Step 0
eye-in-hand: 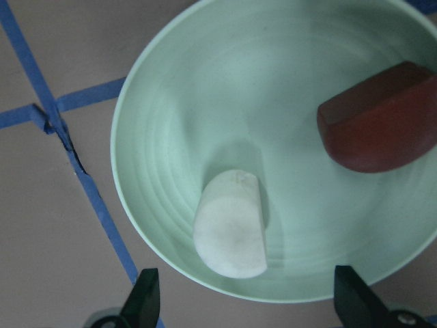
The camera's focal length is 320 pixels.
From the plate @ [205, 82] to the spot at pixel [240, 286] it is 139mm.
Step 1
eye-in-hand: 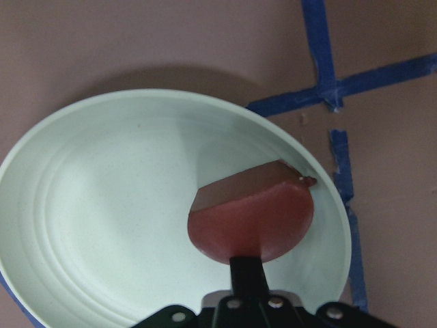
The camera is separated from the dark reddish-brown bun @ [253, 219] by 142mm.
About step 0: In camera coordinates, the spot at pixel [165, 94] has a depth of 179mm.
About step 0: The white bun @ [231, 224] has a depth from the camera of 178mm.
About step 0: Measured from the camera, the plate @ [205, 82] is 179mm away.
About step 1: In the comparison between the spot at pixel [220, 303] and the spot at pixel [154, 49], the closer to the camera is the spot at pixel [220, 303].
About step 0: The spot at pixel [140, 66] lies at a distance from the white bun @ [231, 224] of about 97mm.
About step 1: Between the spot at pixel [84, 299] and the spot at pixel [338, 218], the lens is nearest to the spot at pixel [338, 218].
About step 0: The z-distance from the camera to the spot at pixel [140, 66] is 157mm.
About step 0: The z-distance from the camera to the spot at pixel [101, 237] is 240mm.
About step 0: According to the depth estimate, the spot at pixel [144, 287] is 130mm from the camera.
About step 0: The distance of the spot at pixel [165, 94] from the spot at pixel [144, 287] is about 103mm.
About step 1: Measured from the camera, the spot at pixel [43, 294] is 198mm away.
